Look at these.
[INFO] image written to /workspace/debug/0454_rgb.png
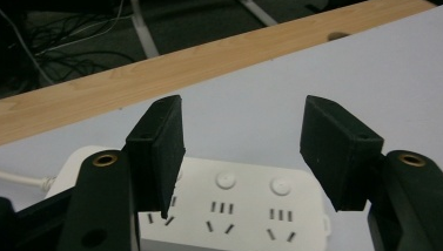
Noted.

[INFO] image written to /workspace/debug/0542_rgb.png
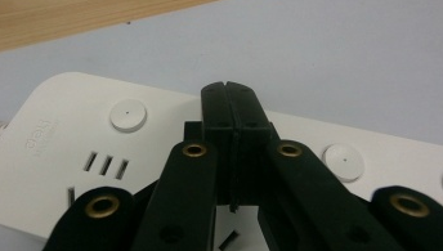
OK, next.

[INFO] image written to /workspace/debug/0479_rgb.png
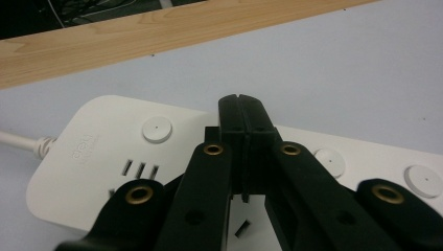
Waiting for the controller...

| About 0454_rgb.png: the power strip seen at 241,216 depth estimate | 17.9 cm |
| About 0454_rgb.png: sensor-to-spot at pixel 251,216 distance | 17.9 cm |
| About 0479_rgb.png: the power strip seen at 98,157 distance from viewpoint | 10.4 cm |
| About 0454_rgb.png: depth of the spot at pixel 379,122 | 27.7 cm |
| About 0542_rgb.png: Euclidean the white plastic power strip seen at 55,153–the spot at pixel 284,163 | 8.3 cm |
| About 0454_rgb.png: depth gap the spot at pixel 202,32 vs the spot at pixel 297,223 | 136.5 cm |
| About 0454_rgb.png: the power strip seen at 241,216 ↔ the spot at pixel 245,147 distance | 8.9 cm |
